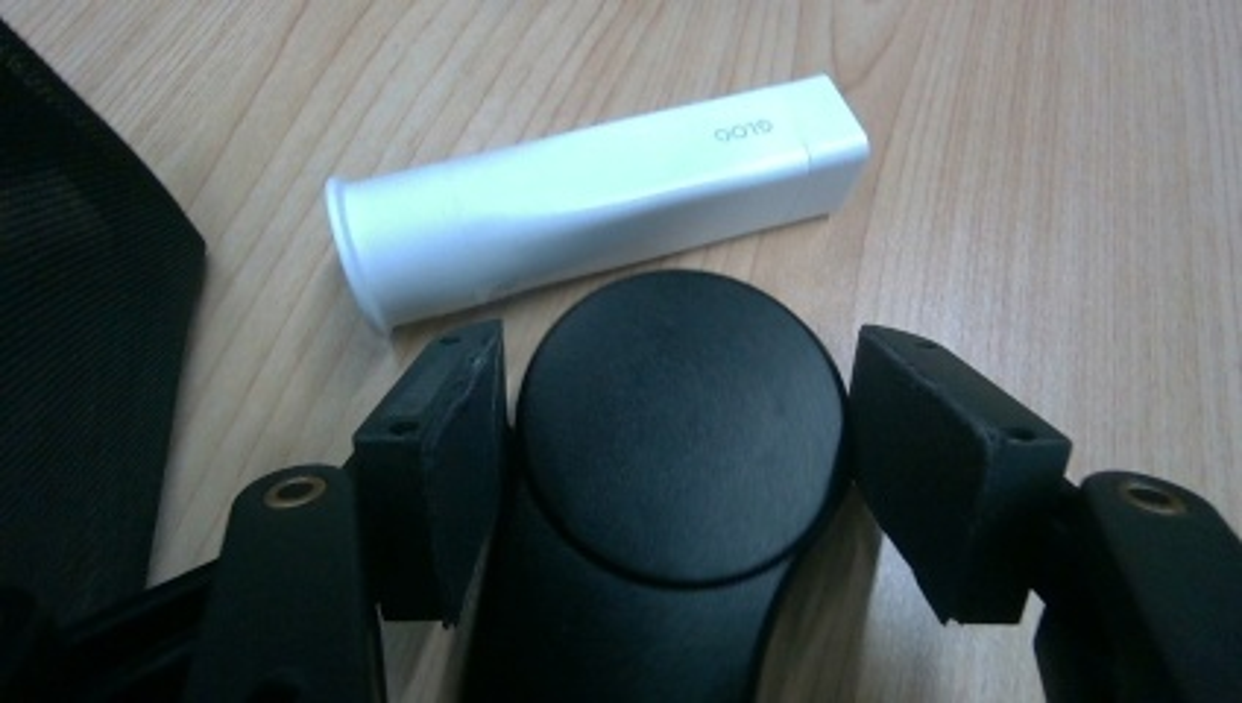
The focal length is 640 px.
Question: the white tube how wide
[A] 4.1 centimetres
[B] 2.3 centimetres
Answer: [B]

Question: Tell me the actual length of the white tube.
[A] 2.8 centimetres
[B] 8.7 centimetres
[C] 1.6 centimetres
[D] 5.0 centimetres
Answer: [B]

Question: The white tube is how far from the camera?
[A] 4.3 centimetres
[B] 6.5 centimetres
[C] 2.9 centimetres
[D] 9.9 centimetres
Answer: [D]

